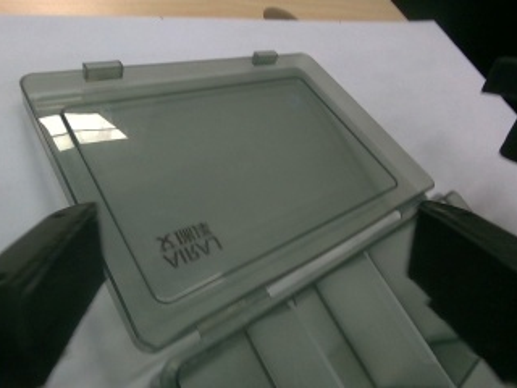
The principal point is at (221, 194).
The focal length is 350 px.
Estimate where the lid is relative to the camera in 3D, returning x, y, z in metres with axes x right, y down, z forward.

0.009, -0.016, 0.201

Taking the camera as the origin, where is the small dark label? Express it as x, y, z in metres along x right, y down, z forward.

-0.014, 0.023, 0.166

